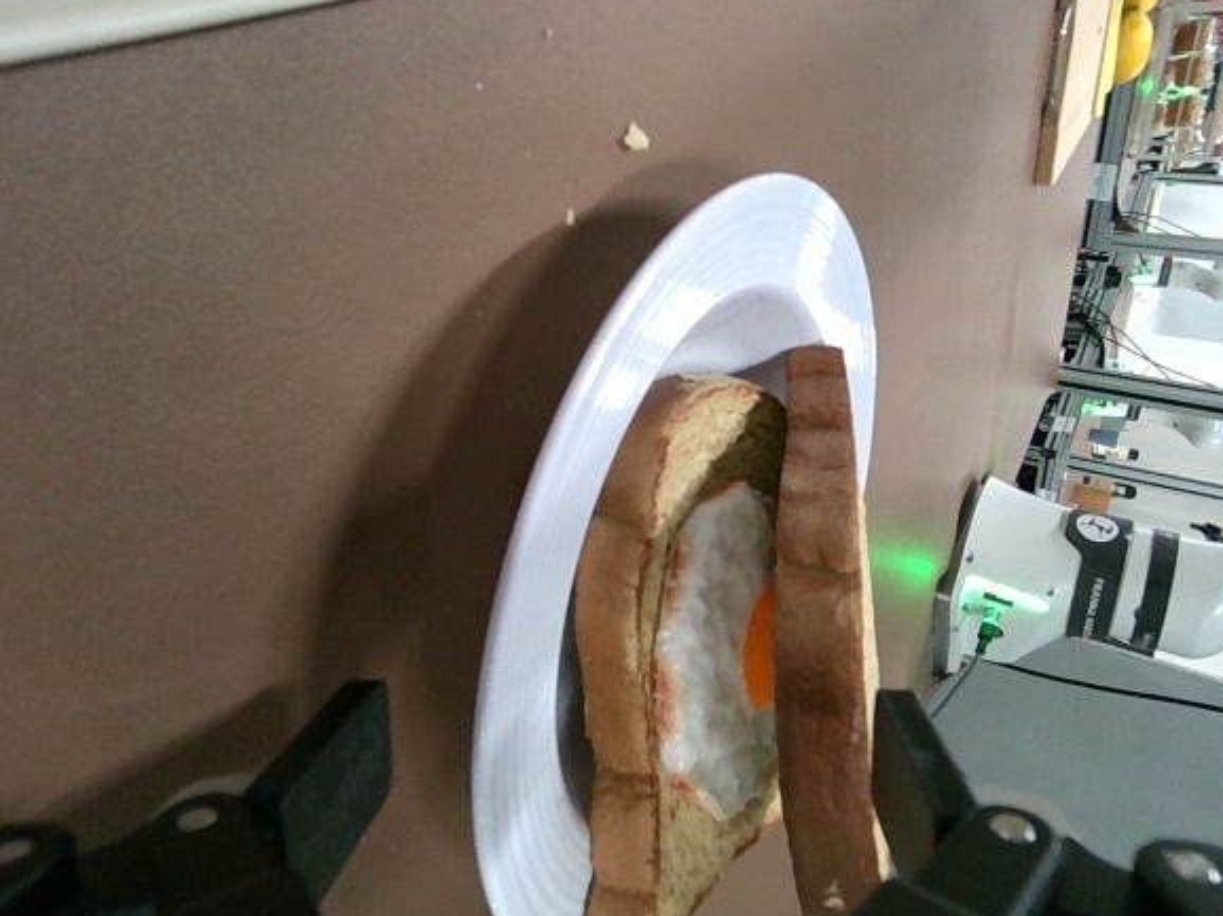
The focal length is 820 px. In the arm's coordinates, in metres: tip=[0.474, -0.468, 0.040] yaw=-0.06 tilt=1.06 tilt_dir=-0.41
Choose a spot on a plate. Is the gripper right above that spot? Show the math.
Plate: at (758, 276)
Going straight down, the gripper lands at: (549, 697)
Gap right in the picture ~ 0.093 m
Gap up in the picture ~ 0.073 m
Picture right, in the arm's axes = (cos(yaw), sin(yaw)) = (cos(-0.06), sin(-0.06)) = (0.998, -0.060)
Picture up, in the arm's axes = (-sin(yaw), cos(yaw)) = (0.060, 0.998)
Move = gap right * picture right + gap up * picture up = 0.093 * (0.998, -0.060) + 0.073 * (0.060, 0.998) = (0.097, 0.067) m
Target = tip + move = (0.474, -0.468) + (0.097, 0.067) = (0.571, -0.401) m
Distance to move = sqrt(0.097**2 + 0.067**2) = 0.118 m
Lined up (within 0.02 m)? 0.118 >= 0.02, so no
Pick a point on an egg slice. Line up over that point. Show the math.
Egg slice: at (712, 648)
Going straight down, the gripper lands at: (549, 697)
Gap right in the picture ~ 0.041 m
Gap up in the picture ~ -0.009 m (measured in the arm's xy plane; from this camera angle, the point appears above the landing spot)
Picture right, in the arm's axes = (cos(yaw), sin(yaw)) = (cos(-0.06), sin(-0.06)) = (0.998, -0.060)
Picture up, in the arm's axes = (-sin(yaw), cos(yaw)) = (0.060, 0.998)
Move = gap right * picture right + gap up * picture up = 0.041 * (0.998, -0.060) + (-0.009) * (0.060, 0.998) = (0.040, -0.011) m
Target = tip + move = (0.474, -0.468) + (0.040, -0.011) = (0.514, -0.479) m
Distance to move = sqrt(0.040**2 + (-0.011)**2) = 0.041 m
Already lined up (within 0.02 m)? 0.041 >= 0.02, so no
